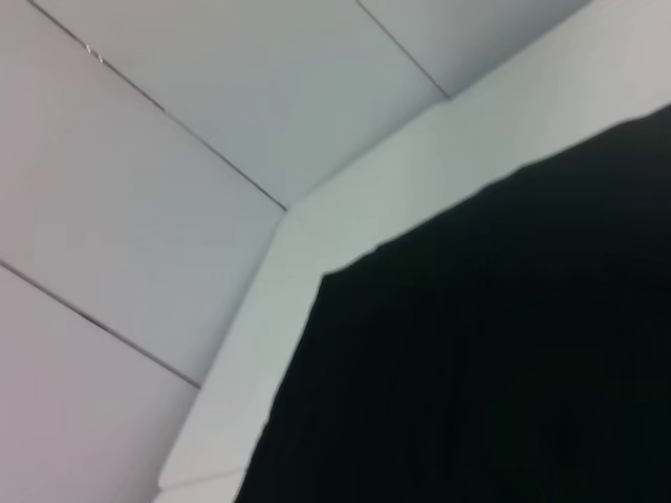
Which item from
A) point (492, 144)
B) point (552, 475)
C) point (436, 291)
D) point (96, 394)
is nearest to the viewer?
point (552, 475)

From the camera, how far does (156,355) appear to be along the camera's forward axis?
1.043 m

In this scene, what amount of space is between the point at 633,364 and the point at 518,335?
0.360 feet

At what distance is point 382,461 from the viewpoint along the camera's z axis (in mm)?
546

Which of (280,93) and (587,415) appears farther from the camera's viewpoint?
(280,93)

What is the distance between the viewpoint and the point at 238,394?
89.0cm

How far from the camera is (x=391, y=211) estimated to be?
0.880m

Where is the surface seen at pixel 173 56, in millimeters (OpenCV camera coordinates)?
(-284, -334, 1078)

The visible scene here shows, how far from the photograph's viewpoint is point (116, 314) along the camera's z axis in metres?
1.022

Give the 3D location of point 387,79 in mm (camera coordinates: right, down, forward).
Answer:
(72, -280, 1020)

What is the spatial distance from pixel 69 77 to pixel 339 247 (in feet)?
1.842

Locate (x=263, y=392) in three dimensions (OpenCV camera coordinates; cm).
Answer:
(-10.2, 18.1, 82.9)

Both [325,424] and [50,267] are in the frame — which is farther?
[50,267]

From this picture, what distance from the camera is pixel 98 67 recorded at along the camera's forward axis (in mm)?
1136

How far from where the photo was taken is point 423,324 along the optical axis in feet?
2.069

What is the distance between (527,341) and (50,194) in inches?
31.86

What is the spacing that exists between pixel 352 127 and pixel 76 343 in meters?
0.568

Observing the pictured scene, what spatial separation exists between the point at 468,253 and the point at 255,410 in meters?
0.354

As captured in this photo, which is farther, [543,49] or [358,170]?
[358,170]

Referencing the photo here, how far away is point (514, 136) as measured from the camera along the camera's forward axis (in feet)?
2.428

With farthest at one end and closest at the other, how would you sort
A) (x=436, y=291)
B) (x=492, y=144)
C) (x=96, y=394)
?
1. (x=96, y=394)
2. (x=492, y=144)
3. (x=436, y=291)

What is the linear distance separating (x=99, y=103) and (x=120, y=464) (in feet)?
1.978

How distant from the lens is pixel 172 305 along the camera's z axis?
3.572ft
